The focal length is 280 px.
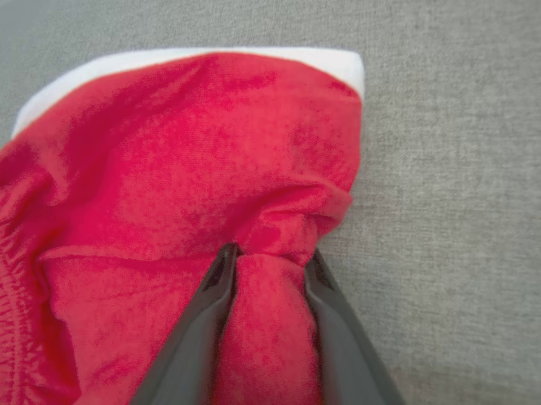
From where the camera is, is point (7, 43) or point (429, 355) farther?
point (7, 43)

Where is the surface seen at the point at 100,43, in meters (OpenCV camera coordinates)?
(-0.118, -0.110, 0.193)

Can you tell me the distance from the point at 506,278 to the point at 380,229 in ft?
0.14

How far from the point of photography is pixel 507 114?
3.95 inches

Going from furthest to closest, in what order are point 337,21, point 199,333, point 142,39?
point 142,39, point 337,21, point 199,333

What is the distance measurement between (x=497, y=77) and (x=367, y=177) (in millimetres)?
59

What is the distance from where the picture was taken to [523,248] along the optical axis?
0.09 m

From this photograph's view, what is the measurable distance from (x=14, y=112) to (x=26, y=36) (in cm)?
9.4

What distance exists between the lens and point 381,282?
0.10m

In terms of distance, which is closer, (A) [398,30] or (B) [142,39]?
(A) [398,30]

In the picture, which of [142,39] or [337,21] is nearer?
[337,21]

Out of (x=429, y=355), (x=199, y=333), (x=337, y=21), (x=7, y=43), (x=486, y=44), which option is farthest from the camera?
(x=7, y=43)

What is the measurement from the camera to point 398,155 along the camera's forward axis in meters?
0.11

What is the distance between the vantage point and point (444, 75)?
4.36 inches

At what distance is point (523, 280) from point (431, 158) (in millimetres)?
49

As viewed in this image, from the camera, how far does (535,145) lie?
9.5 centimetres

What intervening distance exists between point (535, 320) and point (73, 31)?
0.32 m

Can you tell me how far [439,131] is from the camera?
4.16 inches

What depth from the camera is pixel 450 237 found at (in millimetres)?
95

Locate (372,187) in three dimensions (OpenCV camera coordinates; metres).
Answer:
(0.039, -0.006, 0.107)

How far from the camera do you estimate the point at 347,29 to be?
0.428ft

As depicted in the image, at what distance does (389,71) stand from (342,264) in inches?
3.21

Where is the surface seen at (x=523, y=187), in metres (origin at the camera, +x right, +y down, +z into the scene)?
(0.084, -0.005, 0.092)
